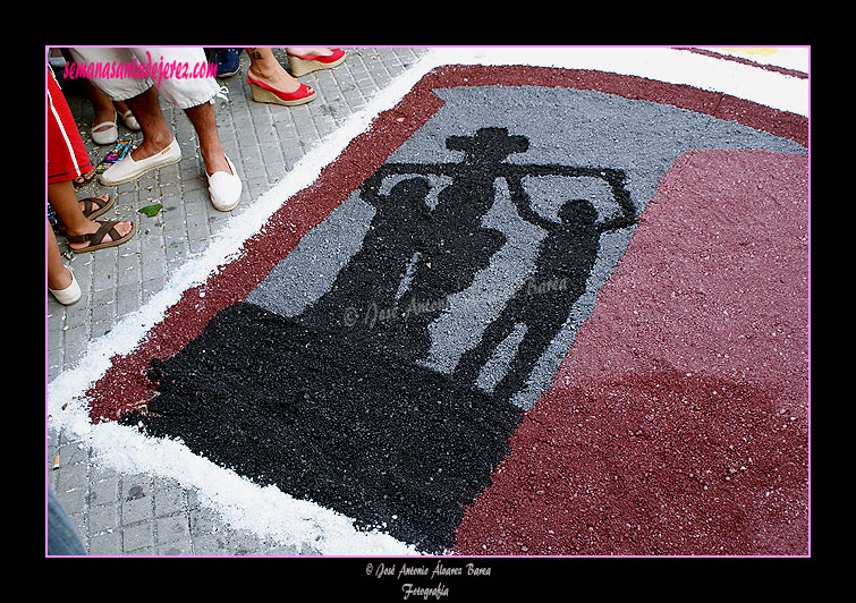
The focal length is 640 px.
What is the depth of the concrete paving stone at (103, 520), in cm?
240.8
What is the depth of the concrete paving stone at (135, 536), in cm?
234.6
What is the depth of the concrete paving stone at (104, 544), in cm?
233.4
